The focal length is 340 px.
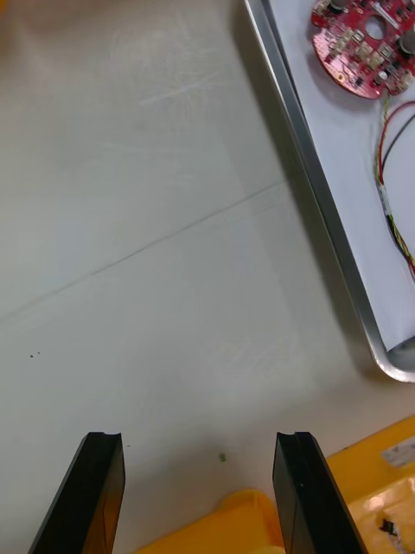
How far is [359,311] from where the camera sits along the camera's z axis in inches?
10.53

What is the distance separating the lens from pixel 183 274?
268 mm

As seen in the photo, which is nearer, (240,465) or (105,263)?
(105,263)

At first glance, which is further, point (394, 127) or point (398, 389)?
point (398, 389)

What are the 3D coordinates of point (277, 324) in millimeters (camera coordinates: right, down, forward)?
(64, 39, 280)

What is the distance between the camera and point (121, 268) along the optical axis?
0.263 metres

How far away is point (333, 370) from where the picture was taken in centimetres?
29.0

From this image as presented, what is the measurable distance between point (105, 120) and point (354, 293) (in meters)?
0.229

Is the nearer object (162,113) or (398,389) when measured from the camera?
(162,113)

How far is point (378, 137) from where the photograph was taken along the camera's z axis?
0.873ft

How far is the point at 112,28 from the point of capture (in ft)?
0.795

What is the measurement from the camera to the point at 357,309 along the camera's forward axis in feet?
0.878

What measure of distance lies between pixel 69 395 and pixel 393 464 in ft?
0.843

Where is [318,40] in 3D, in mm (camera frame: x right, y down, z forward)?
(87, -175, 249)

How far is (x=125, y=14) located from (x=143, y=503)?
387 mm

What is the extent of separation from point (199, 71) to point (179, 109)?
32 millimetres

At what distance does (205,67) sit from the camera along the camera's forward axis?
0.251 meters

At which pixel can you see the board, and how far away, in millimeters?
[367,47], 250 millimeters
